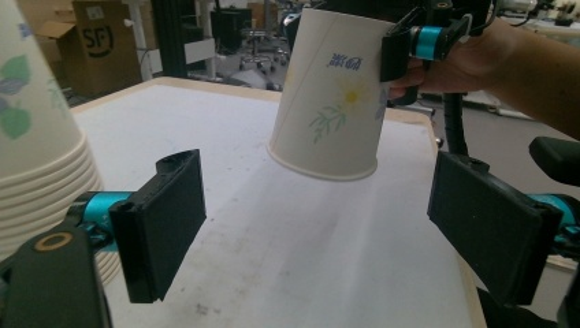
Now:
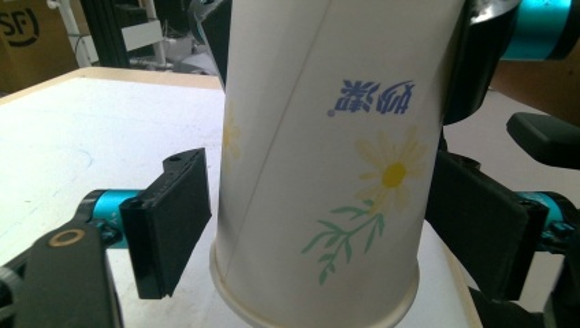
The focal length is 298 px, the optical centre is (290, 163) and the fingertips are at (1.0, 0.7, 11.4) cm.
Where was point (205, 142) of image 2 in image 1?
[261, 142]
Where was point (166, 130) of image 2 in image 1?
[229, 130]
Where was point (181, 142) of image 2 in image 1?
[242, 140]
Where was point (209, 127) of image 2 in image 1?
[264, 130]
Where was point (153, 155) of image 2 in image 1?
[220, 148]
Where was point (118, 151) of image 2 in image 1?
[193, 142]
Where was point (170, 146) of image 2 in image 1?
[233, 143]
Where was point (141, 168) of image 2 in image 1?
[212, 156]
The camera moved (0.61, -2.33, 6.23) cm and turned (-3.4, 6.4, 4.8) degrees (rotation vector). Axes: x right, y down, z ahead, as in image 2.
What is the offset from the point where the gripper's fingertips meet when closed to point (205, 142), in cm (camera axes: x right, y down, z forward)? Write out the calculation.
Same point in image 1: (261, 142)
Lens distortion: small
Without the rotation = (261, 142) rotated by (3.4, -6.4, -4.8) degrees = (224, 128)
Shift in x = 224 - 205 = 19 px
Pixels from centre = 224 - 290 = -66 px
Depth = (focal length × move right - pixels from centre × move ahead) / shift = (298 × 0.61 - (-66) × 6.23) / 19 = (181.78 - (-411.18)) / 19 = 592.96 / 19 = 31.2 cm
Right of the camera = (x - centre x) × depth / focal length = (205 - 290) × 31.2 / 298 = -8.9 cm
Down from the camera = (y - centre y) × depth / focal length = (142 - 163) × 31.2 / 298 = -2.2 cm
From the fingertips = (right, down, depth) - fingertips = (-8.9, -2.2, 31.2) - (1.0, 0.7, 11.4) = (-9.9, -2.9, 19.8) cm
Would closing now pinch that exact spot? no
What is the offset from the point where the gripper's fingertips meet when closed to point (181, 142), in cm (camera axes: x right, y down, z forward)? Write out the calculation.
Same point in image 1: (242, 140)
Lens distortion: small
Without the rotation = (242, 140) rotated by (3.4, -6.4, -4.8) degrees = (204, 127)
Shift in x = 204 - 181 = 23 px
Pixels from centre = 204 - 290 = -86 px
Depth = (focal length × move right - pixels from centre × move ahead) / shift = (298 × 0.61 - (-86) × 6.23) / 23 = (181.78 - (-535.78)) / 23 = 717.56 / 23 = 31.2 cm
Right of the camera = (x - centre x) × depth / focal length = (181 - 290) × 31.2 / 298 = -11.4 cm
Down from the camera = (y - centre y) × depth / focal length = (142 - 163) × 31.2 / 298 = -2.2 cm
From the fingertips = (right, down, depth) - fingertips = (-11.4, -2.2, 31.2) - (1.0, 0.7, 11.4) = (-12.4, -2.9, 19.8) cm
Would closing now pinch that exact spot? no
